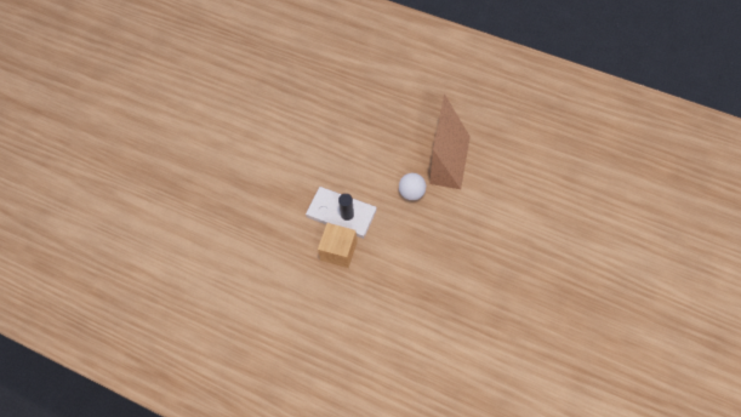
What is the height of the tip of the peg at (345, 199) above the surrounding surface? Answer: Roughly 5.2 centimeters.
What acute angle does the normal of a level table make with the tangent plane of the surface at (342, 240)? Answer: Roughly 90°.
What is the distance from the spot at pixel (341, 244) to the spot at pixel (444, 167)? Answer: Roughly 19.5 centimeters.
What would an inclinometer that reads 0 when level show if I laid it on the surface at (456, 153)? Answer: Roughly 65°.
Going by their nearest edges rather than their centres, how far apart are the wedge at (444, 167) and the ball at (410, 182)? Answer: Roughly 1.1 centimeters.
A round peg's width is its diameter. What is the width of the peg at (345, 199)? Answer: Roughly 2.2 centimeters.
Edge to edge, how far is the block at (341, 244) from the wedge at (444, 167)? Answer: Roughly 15.1 centimeters.
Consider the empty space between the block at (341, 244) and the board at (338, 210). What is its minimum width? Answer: Roughly 0.8 centimeters.
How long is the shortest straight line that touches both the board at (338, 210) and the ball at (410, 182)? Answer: Roughly 4.3 centimeters.
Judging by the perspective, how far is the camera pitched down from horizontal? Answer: Roughly 64°.
